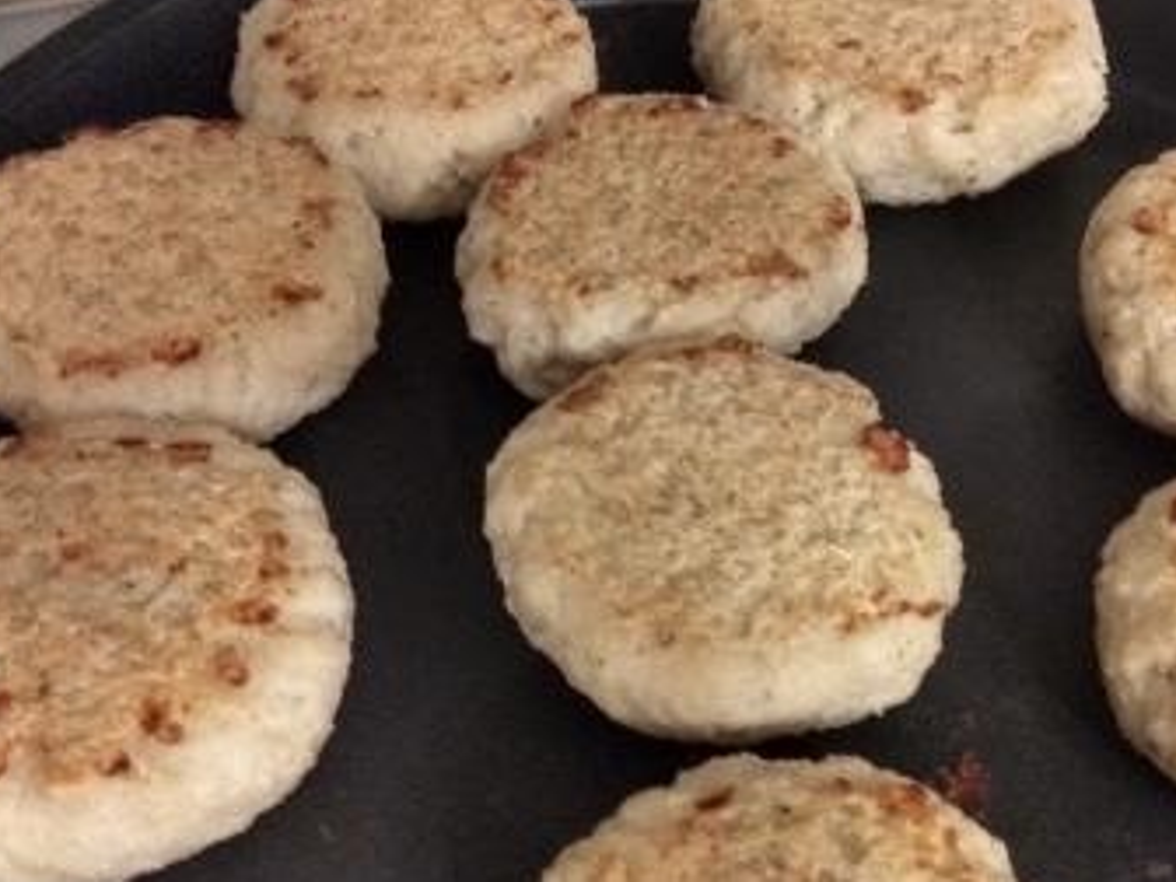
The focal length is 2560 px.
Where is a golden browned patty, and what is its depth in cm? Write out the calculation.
Pixel: (722, 544)
Opposite edges: (488, 481), (953, 603)
Span in pixels = sqrt((953 - 488)**2 + (603 - 481)**2) = 481 px
Physical span ~ 7.9 cm
Distance from the camera = focal length * physical span / span in pixels = 2560 * 7.9 / 481 = 42.0 cm
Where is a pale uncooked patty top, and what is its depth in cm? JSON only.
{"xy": [57, 603], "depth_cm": 40.5}
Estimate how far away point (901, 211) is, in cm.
50.6
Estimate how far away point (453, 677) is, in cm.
43.0
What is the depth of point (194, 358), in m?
0.442
